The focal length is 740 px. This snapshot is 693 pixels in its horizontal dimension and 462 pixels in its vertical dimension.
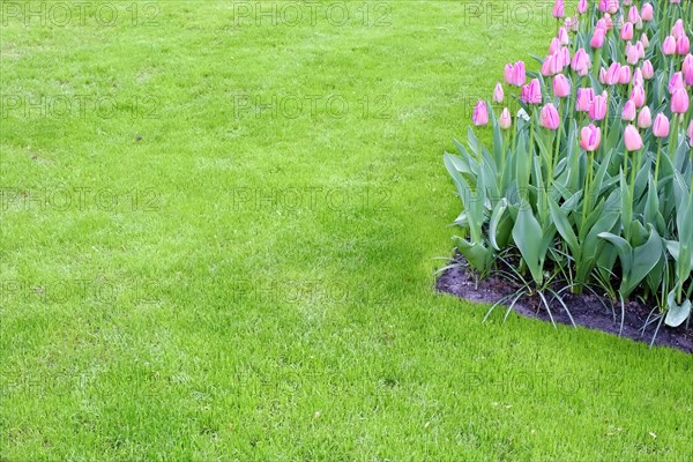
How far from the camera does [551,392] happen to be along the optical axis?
3.52 metres

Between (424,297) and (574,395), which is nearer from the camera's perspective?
(574,395)

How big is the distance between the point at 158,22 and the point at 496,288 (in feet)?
25.2

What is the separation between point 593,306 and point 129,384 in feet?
8.30

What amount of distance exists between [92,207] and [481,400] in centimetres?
335

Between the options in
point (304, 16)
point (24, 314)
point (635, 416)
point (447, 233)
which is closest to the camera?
point (635, 416)

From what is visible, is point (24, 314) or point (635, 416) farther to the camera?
point (24, 314)

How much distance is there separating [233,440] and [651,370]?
206 cm

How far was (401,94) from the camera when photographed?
308 inches

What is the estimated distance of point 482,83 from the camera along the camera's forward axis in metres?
8.13

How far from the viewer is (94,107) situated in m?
7.48

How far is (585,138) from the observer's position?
3662 mm

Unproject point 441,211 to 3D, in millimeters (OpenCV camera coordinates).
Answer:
(688, -138, 5348)

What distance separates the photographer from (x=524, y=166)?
14.1ft

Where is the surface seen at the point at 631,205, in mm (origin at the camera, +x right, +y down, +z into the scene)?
(1476, -135, 3840)

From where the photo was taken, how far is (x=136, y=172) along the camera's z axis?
604 centimetres

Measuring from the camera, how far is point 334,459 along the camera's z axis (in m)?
3.14

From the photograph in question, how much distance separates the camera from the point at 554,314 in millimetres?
4129

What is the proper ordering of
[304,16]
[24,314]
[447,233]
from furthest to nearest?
[304,16]
[447,233]
[24,314]

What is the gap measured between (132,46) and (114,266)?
5.34 meters

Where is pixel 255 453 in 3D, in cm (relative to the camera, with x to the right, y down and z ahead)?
(-39, 95, 316)

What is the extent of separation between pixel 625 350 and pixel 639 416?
512 millimetres

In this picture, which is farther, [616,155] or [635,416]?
[616,155]
